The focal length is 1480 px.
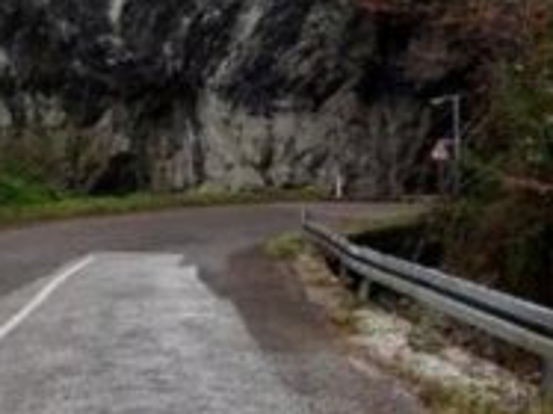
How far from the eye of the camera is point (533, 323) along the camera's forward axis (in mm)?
9454

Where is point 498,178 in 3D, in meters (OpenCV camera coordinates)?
(2.58, -0.32, 17.05)

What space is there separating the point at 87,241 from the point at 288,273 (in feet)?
31.0

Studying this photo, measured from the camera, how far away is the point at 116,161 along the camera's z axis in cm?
4691

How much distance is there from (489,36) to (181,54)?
23.1 m

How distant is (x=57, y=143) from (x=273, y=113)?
7.02 m

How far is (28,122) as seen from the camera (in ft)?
149

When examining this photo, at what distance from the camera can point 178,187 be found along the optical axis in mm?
47708

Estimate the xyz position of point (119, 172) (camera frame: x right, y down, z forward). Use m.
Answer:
(-4.87, -1.09, 47.08)

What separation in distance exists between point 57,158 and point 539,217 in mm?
30598

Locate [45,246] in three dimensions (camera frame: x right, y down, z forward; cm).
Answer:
(-413, 70, 2730)

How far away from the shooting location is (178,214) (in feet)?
126

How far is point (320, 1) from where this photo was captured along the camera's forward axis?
46206 millimetres

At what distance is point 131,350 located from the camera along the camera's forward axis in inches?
480

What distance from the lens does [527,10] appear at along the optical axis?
20693 mm

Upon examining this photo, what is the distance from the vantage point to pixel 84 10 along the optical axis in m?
44.7
